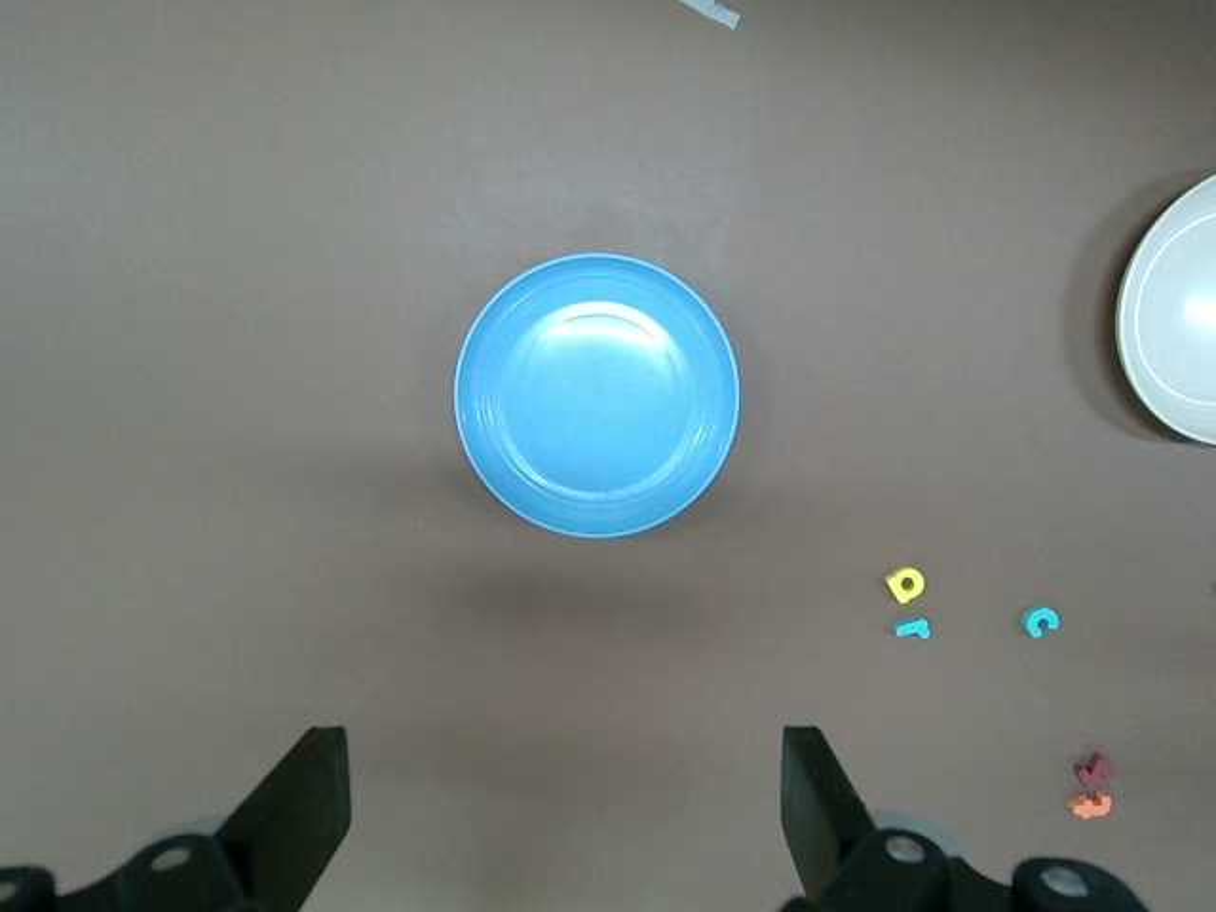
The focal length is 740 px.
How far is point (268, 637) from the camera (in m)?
0.559
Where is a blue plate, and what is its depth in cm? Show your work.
Position in the image: (597, 375)
Endpoints: (455, 395), (738, 395)
Size in pixels = 738 − 455 = 283 px
Actual size ≈ 19.7 cm
Depth = focal length × actual size ÷ size in pixels = 740 × 19.7 ÷ 283 = 51.5 cm
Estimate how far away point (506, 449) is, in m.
0.530
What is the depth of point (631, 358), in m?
0.526
